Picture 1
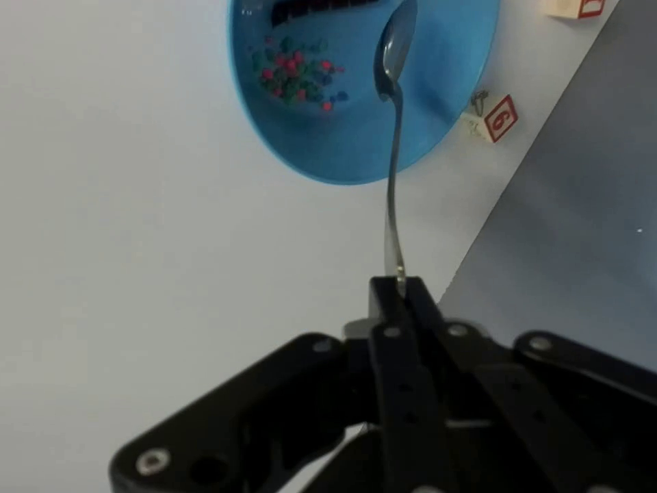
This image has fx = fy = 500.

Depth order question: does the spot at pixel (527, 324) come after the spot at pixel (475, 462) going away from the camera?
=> yes
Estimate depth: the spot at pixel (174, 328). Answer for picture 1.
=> ~15.0 in
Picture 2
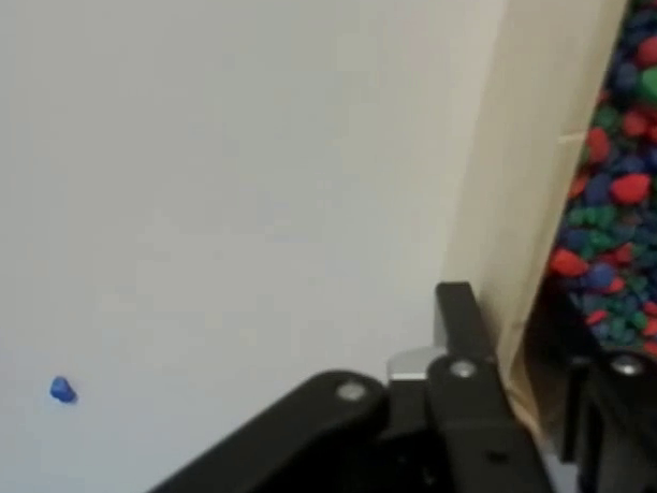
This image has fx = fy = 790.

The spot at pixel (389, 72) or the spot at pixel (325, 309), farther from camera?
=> the spot at pixel (325, 309)
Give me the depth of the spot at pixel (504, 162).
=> ~6.5 in
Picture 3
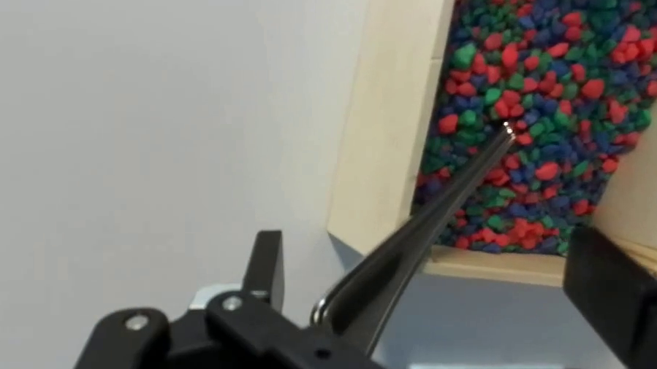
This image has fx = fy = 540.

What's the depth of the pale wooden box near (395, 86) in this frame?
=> ~7.6 in
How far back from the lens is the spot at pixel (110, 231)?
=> ~8.0 in
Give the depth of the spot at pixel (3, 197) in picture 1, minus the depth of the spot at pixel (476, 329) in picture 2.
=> 5.2 in
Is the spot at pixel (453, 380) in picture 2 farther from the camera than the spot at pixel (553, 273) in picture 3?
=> no
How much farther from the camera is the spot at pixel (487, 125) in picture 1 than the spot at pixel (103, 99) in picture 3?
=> 8.3 in
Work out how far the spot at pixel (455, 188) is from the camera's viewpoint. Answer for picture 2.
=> ~7.9 in
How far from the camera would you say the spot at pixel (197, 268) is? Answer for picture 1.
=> ~14.4 in
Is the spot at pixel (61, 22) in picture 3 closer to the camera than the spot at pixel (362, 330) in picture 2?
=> yes
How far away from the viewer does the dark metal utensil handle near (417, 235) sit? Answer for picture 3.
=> ~6.8 in
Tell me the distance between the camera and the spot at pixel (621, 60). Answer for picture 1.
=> ~17.8 in
